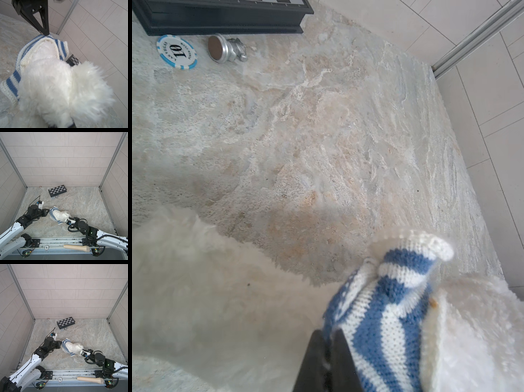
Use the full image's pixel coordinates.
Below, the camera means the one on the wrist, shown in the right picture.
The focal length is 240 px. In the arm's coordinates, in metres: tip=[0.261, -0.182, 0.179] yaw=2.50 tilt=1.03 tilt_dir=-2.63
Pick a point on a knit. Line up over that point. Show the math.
Knit: at (384, 310)
Spot straight below the gripper: (218, 332)
Gap right in the picture: about 0.024 m
Gap up in the picture: about 0.011 m
Picture right, in the arm's axes = (cos(yaw), sin(yaw)) = (cos(2.50), sin(2.50)) = (-0.801, 0.598)
Picture up, in the arm's axes = (-sin(yaw), cos(yaw)) = (-0.598, -0.801)
Move = gap right * picture right + gap up * picture up = 0.024 * (-0.801, 0.598) + 0.011 * (-0.598, -0.801) = (-0.026, 0.006) m
Target = tip + move = (0.261, -0.182) + (-0.026, 0.006) = (0.235, -0.176) m
Length of the move = sqrt((-0.026)^2 + 0.006^2) = 0.027 m
Lined up already (within 0.02 m)? 0.027 >= 0.02, so no
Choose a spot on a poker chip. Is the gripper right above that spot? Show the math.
Poker chip: at (177, 51)
Spot straight below the gripper: (218, 332)
Gap right in the picture: about -0.096 m
Gap up in the picture: about 0.272 m
Picture right, in the arm's axes = (cos(yaw), sin(yaw)) = (cos(2.50), sin(2.50)) = (-0.801, 0.598)
Picture up, in the arm's axes = (-sin(yaw), cos(yaw)) = (-0.598, -0.801)
Move = gap right * picture right + gap up * picture up = -0.096 * (-0.801, 0.598) + 0.272 * (-0.598, -0.801) = (-0.086, -0.275) m
Target = tip + move = (0.261, -0.182) + (-0.086, -0.275) = (0.175, -0.457) m
Length of the move = sqrt((-0.086)^2 + (-0.275)^2) = 0.288 m
Lined up (within 0.02 m)? 0.288 >= 0.02, so no
